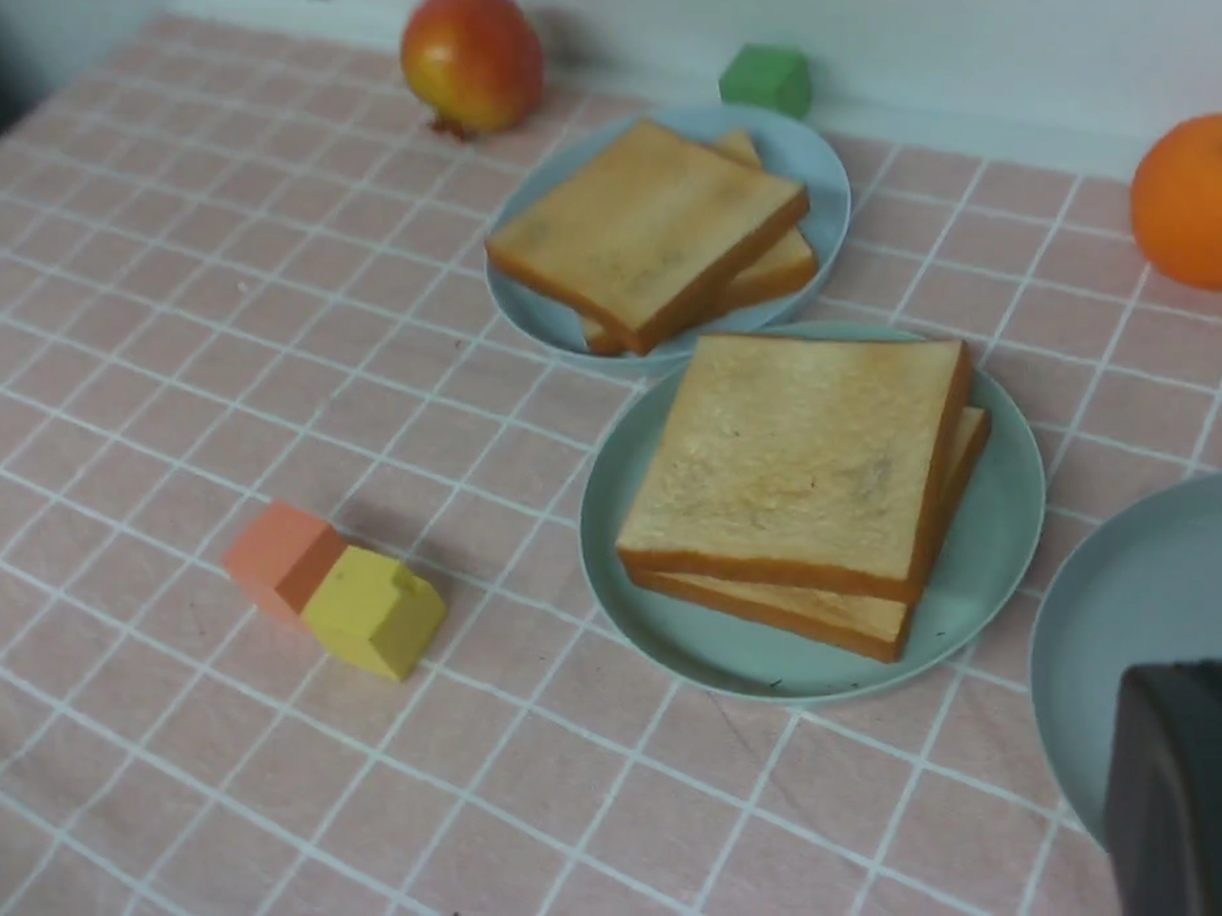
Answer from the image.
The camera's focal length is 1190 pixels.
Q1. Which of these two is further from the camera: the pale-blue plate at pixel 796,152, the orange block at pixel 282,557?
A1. the pale-blue plate

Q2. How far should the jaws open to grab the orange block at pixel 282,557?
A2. around 40 millimeters

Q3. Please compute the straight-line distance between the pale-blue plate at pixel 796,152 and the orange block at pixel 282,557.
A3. around 316 millimeters

